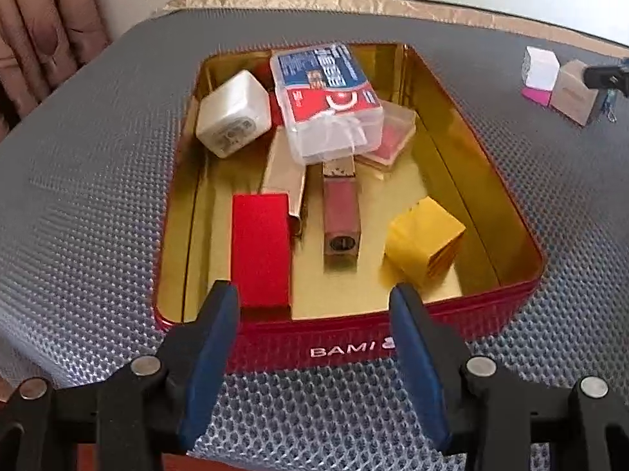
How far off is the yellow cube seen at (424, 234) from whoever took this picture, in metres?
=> That's 0.200 m.
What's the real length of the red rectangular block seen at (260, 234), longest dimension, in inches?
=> That's around 2.4 in.
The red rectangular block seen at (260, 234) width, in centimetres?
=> Just about 3.2 cm.
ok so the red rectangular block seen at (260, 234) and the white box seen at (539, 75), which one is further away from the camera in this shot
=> The white box lies farther out.
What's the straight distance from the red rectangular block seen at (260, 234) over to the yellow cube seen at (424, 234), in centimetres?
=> I'd say 8.6 cm.
